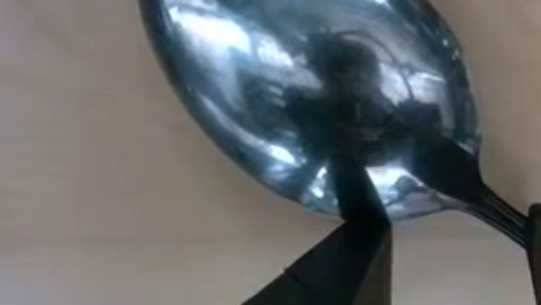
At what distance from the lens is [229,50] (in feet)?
0.30

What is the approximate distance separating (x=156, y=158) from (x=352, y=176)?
38mm

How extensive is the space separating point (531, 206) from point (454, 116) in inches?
0.99

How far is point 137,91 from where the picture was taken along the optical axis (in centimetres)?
10.7

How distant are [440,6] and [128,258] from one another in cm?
7.7

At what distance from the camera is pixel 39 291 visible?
0.410ft

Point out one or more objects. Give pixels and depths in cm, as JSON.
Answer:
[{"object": "shiny spoon", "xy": [307, 68], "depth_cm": 8.8}]

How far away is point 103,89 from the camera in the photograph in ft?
0.35

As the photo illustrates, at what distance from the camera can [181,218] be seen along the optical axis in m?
0.12

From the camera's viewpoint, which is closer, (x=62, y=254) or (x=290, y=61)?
(x=290, y=61)

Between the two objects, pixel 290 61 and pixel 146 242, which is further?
pixel 146 242

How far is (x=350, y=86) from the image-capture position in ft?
0.29

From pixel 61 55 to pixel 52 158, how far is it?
1.9 cm

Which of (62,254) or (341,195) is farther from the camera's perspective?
(62,254)

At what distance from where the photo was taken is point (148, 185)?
114 millimetres

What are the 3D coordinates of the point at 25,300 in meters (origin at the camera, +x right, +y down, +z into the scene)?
(-0.047, 0.029, 0.126)

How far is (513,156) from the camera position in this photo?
0.10m

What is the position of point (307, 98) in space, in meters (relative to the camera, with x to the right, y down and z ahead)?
(0.006, -0.008, 0.090)
